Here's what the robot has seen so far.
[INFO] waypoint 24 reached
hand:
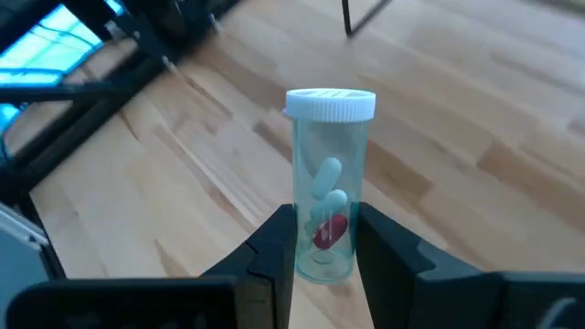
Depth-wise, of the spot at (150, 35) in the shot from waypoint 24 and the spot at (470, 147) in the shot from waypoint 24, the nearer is the spot at (470, 147) in the shot from waypoint 24.
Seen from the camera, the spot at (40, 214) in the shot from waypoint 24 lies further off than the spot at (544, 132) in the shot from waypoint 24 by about 129 mm.
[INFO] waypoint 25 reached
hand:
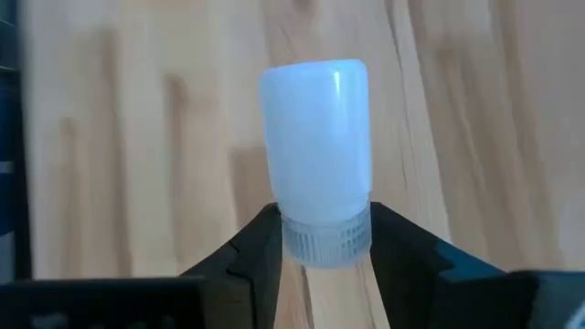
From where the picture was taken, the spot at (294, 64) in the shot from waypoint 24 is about 444 mm away.
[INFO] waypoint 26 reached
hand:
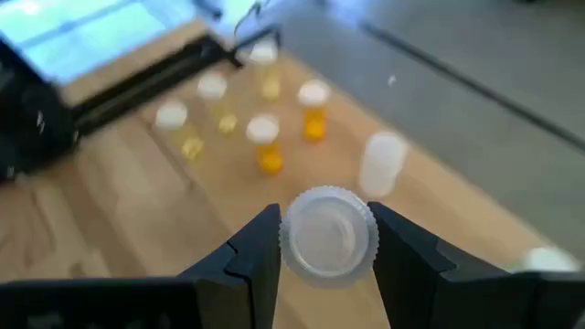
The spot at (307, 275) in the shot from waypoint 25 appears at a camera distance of 187 mm.
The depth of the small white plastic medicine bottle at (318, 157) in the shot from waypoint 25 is 86 mm.
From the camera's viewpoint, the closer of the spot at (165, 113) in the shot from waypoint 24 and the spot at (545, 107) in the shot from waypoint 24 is the spot at (545, 107) in the shot from waypoint 24.
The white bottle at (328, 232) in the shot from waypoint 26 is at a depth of 91 mm.
